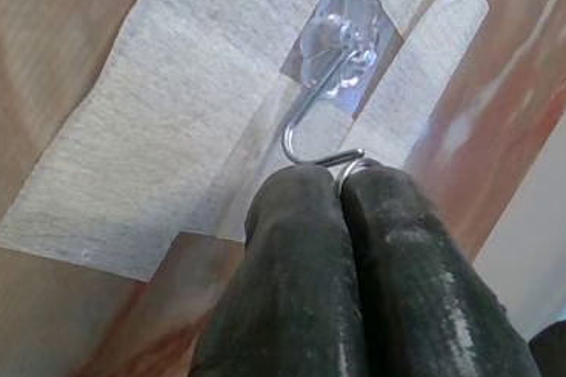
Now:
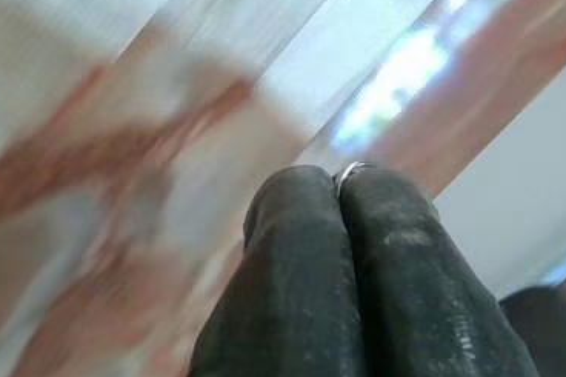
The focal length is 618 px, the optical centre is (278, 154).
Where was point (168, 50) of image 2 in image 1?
[197, 251]
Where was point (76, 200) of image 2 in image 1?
out of view
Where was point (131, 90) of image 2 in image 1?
[167, 298]
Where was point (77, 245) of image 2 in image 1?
out of view
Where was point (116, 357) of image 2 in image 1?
out of view
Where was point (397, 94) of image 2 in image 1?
hidden
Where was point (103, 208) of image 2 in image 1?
out of view
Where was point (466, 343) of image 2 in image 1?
on the gripper
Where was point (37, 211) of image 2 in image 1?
out of view
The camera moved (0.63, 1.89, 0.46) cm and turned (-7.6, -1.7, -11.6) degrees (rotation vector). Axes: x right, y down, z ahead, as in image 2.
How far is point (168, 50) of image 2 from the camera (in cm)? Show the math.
Match in image 1: (197, 251)
Lens distortion: small
Without the rotation = (197, 251) rotated by (7.6, 1.7, 11.6) degrees = (207, 152)
Parallax in y = 152 − 50 = 102 px
Pixels from centre = 152 − 154 = -2 px
Depth = (focal length × move down − pixels from centre × move ahead) / parallax = (618 × 1.89 − (-2) × 0.46) / 102 = (1168.02 − (-0.92)) / 102 = 1168.94 / 102 = 11.5 cm
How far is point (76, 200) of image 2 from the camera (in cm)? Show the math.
Match in image 1: out of view, so can't triangulate
Estimated depth ≈ 12.4 cm
